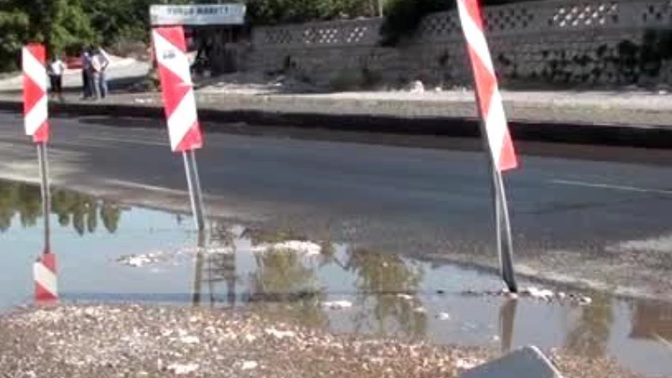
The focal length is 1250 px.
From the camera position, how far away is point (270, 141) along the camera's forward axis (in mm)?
22130

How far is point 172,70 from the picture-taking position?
11.0 meters

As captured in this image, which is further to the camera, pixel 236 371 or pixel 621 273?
pixel 621 273

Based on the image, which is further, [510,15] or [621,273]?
[510,15]

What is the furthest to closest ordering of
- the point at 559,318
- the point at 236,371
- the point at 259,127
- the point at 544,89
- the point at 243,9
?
the point at 243,9 → the point at 544,89 → the point at 259,127 → the point at 559,318 → the point at 236,371

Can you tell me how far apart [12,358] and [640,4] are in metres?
26.1

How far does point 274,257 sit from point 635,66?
22120mm

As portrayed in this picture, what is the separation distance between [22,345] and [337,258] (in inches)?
138

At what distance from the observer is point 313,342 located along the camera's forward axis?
663cm

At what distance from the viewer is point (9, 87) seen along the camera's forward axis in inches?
2319

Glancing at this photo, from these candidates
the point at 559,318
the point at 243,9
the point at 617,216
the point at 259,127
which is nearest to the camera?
the point at 559,318

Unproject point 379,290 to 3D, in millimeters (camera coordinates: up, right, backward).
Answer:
(-687, 294, -8443)

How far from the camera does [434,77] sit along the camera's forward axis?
3775cm

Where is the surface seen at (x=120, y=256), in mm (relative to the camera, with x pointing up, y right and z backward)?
(-540, -1733, -10011)

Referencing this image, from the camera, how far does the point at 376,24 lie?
40538 millimetres

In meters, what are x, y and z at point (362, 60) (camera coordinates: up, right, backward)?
(4.25, 0.88, -41.14)

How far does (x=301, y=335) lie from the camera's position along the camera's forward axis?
22.4 ft

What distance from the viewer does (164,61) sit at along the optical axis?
11.0m

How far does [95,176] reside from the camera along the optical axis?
1684 cm

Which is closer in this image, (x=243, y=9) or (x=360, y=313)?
(x=360, y=313)

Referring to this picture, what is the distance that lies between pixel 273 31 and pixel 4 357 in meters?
39.8

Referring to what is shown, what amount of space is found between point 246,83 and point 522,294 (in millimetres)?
36725

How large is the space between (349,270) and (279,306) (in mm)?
1444
